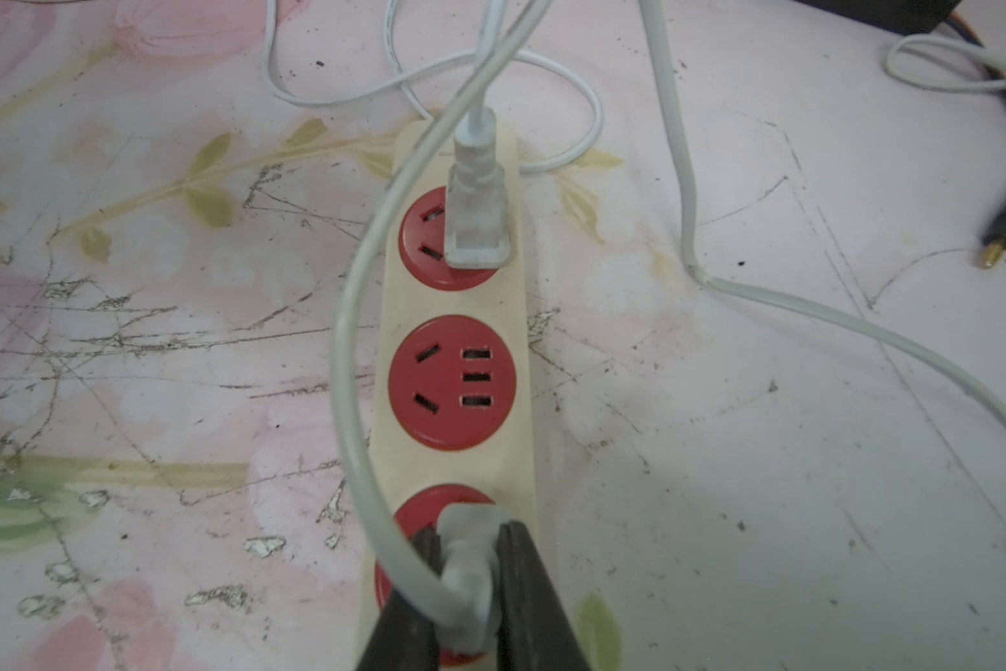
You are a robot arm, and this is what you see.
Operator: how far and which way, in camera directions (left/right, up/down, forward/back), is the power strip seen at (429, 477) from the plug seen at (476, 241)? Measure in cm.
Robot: 1.3 centimetres left, 6.1 centimetres down, 0.9 centimetres back
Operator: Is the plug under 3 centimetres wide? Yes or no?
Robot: Yes
